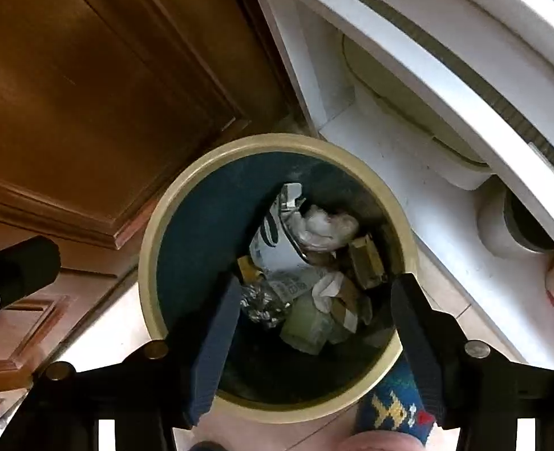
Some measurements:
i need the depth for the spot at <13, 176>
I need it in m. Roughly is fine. 0.26 m
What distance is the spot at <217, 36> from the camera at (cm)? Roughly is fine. 30 cm
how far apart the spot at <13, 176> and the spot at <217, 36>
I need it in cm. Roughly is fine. 24 cm
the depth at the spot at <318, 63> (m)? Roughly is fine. 0.31 m
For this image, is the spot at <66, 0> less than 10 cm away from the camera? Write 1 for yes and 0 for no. 0
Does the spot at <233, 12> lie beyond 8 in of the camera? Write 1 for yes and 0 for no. 1
